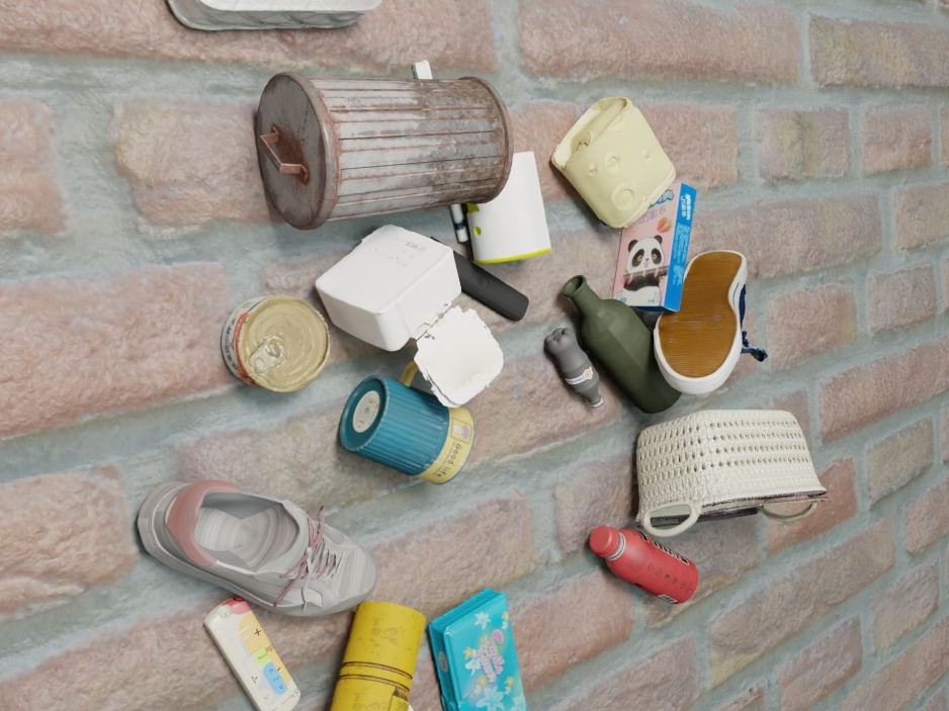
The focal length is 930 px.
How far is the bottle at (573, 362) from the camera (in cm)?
109.3
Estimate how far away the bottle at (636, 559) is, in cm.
117.2
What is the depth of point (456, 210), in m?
0.954
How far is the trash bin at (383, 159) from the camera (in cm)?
83.9
